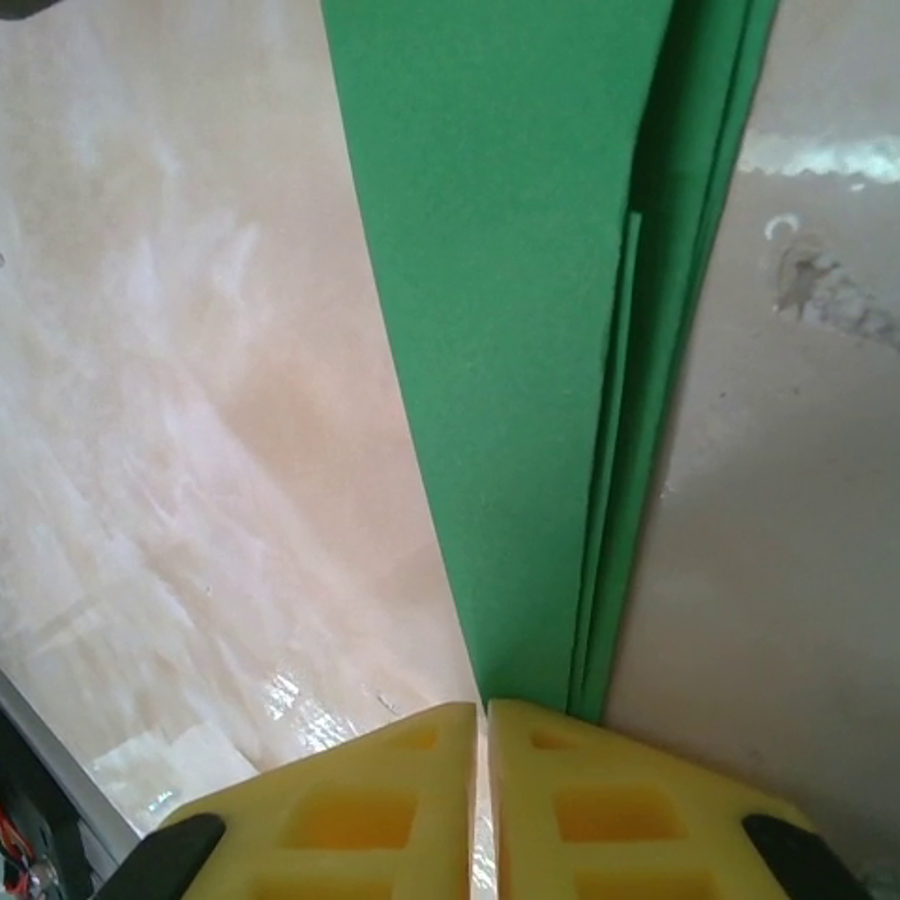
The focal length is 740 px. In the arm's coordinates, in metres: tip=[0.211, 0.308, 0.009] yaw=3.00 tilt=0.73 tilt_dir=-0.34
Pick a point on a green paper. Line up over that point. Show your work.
Green paper: at (505, 139)
Spot straight below the gripper: (500, 726)
Offset right in the image ≈ 0.003 m
Offset up in the image ≈ 0.070 m
Image right, in the arm's axes = (cos(yaw), sin(yaw)) = (cos(3.00), sin(3.00)) = (-0.990, 0.141)
Image up, in the arm's axes = (-sin(yaw), cos(yaw)) = (-0.141, -0.990)
Move = offset right · image right + offset up · image up = 0.003 · (-0.990, 0.141) + 0.070 · (-0.141, -0.990) = (-0.013, -0.069) m
New position = tip + move = (0.211, 0.308) + (-0.013, -0.069) = (0.198, 0.239) m
Length of the move = √((-0.013)² + (-0.069)²) = 0.070 m
Already lined up (within 0.02 m)? 0.070 ≥ 0.02, so no
